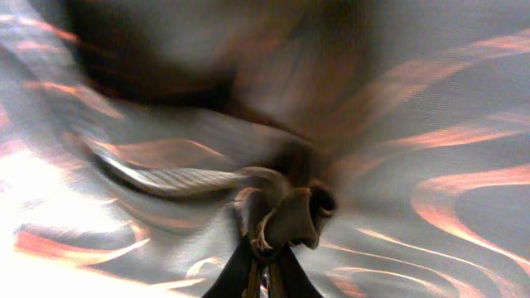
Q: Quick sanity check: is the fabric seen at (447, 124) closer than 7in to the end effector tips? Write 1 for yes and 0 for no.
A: 1
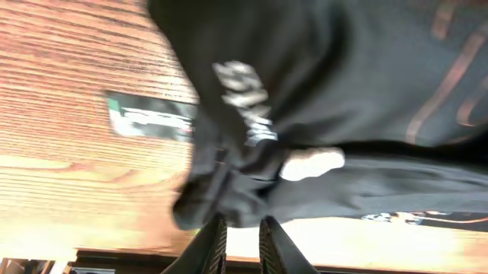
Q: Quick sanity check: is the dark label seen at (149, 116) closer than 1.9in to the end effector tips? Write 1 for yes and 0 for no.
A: 0
